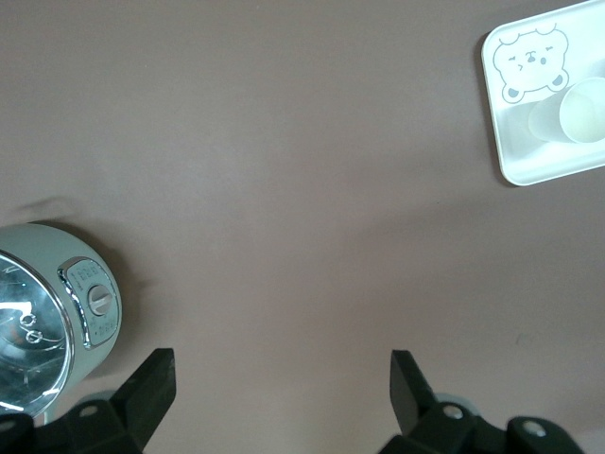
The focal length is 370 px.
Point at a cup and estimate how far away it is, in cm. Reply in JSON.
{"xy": [570, 115], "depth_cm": 45.1}
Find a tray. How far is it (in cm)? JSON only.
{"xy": [536, 56], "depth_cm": 50.3}
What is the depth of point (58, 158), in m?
0.535
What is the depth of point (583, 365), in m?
0.581
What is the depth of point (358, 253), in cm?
55.4
